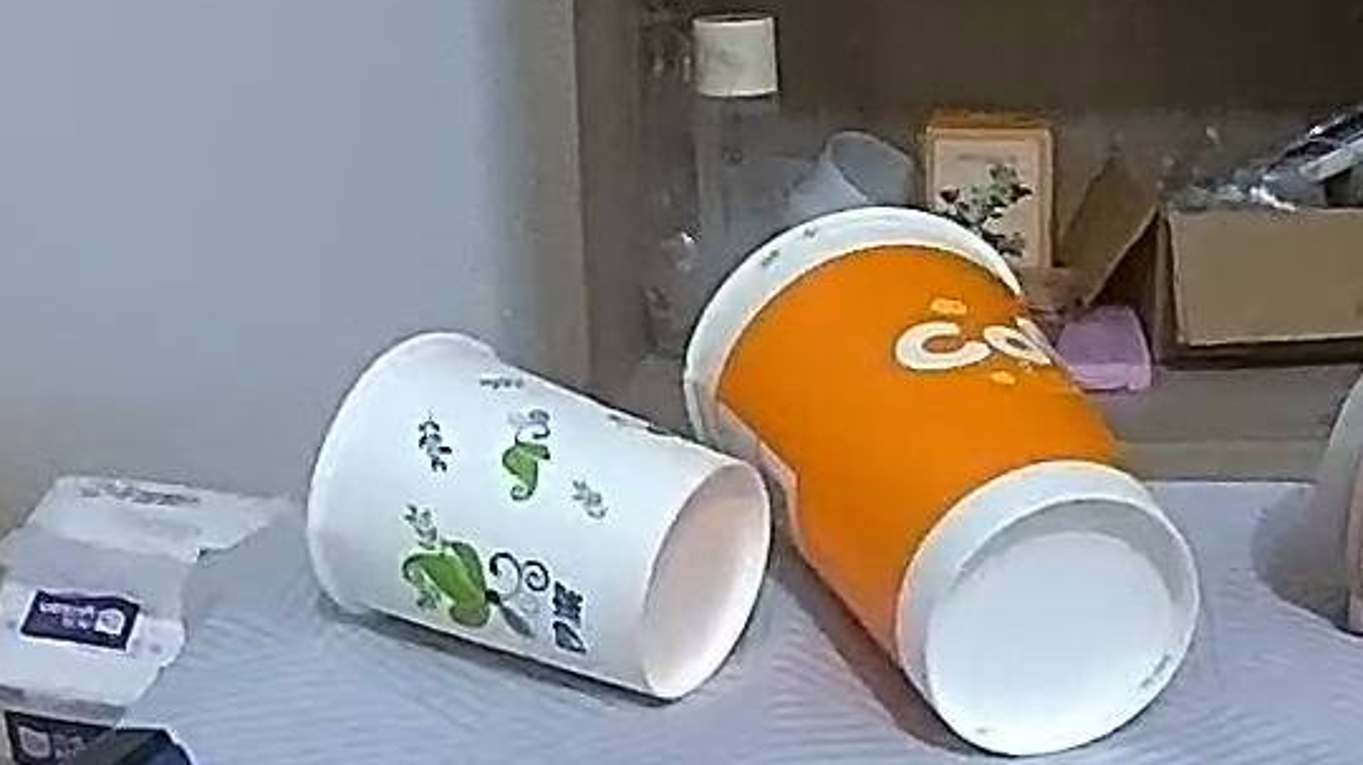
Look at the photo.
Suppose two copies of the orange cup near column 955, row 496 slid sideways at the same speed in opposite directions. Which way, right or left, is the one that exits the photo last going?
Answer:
left
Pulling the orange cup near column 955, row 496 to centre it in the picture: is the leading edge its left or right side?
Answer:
left
